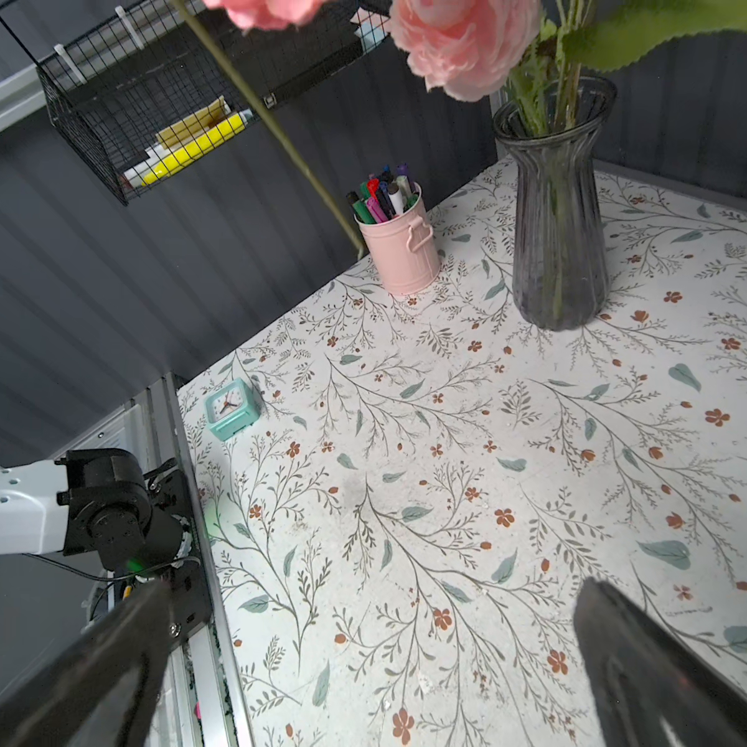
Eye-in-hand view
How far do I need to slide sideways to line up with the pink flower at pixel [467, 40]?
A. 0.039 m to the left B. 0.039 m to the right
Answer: B.
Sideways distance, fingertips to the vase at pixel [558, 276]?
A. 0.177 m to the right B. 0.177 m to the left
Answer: A.
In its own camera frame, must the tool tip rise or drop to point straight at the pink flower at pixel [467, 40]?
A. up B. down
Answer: A.
